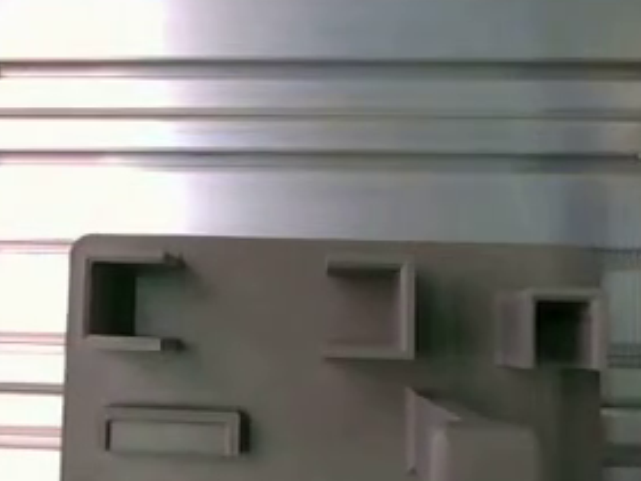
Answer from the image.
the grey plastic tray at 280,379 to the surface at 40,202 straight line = 5.0 in.
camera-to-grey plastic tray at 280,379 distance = 14.4 in.
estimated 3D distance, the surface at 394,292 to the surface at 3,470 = 7.0 in.
